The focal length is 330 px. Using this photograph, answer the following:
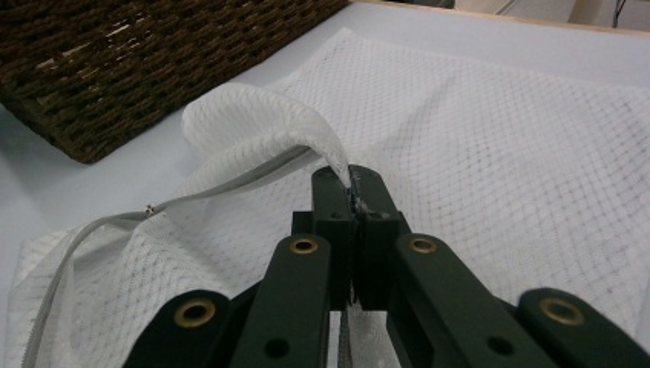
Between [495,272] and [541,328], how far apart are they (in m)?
0.115

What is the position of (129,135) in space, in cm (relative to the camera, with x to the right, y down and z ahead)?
(-16.0, -3.9, 27.2)

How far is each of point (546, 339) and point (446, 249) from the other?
0.081 feet

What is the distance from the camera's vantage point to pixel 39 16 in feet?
0.667

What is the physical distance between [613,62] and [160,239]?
0.349 metres

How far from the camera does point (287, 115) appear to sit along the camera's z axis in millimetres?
167

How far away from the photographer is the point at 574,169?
7.64 inches

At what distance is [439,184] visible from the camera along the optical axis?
0.200m

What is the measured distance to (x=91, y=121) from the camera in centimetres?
24.7

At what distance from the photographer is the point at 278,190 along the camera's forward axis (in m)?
0.209

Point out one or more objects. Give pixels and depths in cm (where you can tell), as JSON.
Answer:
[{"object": "basket", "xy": [138, 62], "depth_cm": 25.5}, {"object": "mesh bag", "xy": [497, 131]}]

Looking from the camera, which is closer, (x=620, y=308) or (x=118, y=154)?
(x=620, y=308)

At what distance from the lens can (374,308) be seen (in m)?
0.084

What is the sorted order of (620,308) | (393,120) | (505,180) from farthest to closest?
1. (393,120)
2. (505,180)
3. (620,308)

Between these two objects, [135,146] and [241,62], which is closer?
[135,146]

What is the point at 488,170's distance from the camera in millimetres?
202

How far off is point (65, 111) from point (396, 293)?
26.3cm

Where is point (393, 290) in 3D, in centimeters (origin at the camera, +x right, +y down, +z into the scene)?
(1.6, 2.5, 7.8)
